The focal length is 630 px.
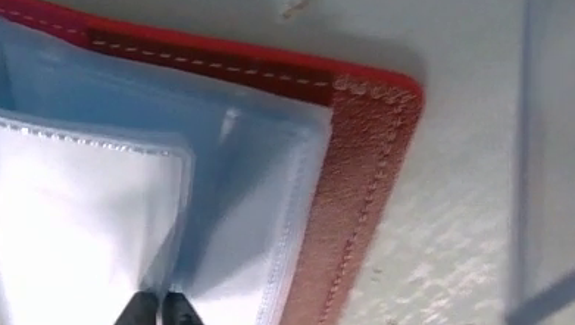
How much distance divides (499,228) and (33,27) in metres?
0.09

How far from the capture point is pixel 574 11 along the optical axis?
0.314 feet

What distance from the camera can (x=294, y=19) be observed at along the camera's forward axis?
0.344ft

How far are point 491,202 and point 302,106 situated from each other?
0.127 ft

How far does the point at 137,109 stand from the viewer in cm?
11.1

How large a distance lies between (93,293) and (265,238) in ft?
0.14

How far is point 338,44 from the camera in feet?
0.35

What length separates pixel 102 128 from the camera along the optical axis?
4.27 inches

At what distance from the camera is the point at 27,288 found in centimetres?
13.7

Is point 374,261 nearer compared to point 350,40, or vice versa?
point 350,40

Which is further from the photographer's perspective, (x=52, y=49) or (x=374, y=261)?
(x=374, y=261)

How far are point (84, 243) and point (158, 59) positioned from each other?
0.135 ft

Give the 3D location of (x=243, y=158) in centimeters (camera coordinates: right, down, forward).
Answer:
(-0.8, -0.1, 11.4)

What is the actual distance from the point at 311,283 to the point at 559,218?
0.05m

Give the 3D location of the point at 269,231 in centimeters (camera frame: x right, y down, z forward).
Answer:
(-0.4, 1.4, 12.5)

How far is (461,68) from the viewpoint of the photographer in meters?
0.10

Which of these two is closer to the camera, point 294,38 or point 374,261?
point 294,38

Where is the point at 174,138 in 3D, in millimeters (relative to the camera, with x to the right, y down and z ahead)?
(-20, -4, 111)

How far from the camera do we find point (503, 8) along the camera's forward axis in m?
0.10

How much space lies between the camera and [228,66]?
110mm

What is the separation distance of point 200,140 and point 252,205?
0.02 metres
